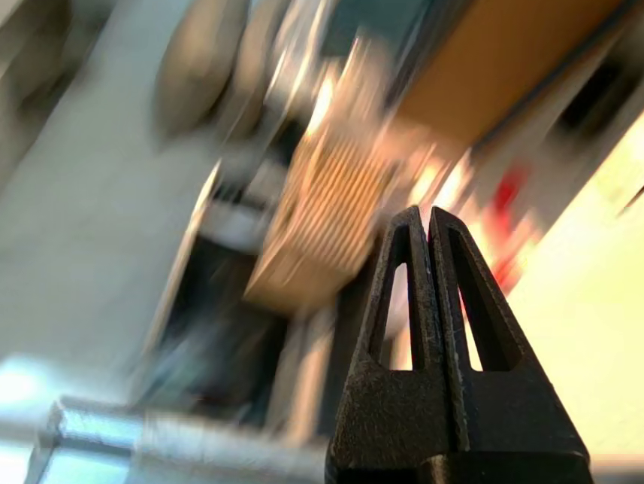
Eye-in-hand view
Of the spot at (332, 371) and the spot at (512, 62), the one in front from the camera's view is the spot at (512, 62).
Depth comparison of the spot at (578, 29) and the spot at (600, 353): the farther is the spot at (578, 29).
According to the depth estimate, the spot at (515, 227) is 48.8 cm from the camera.
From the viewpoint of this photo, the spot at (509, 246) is 48.9 cm away.
